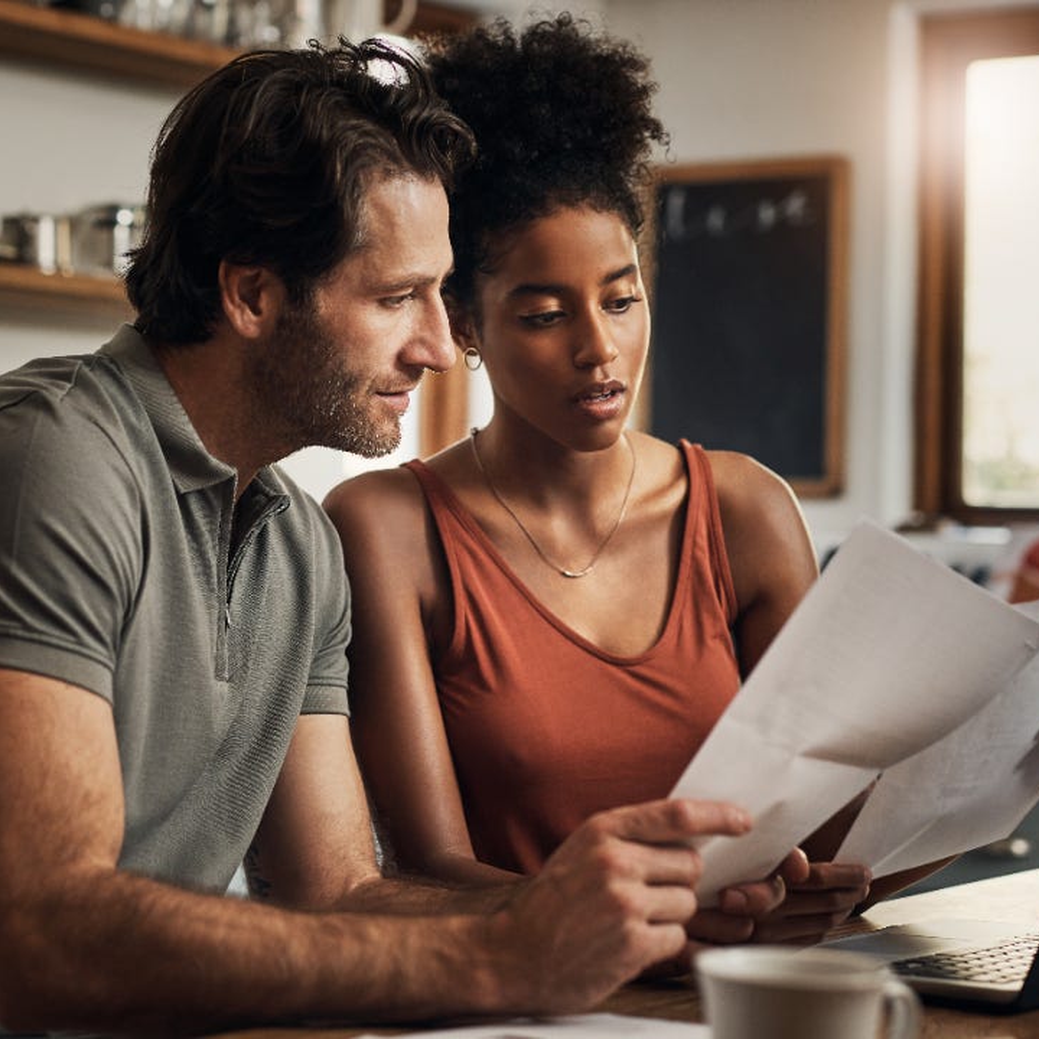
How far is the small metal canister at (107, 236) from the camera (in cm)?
336.9
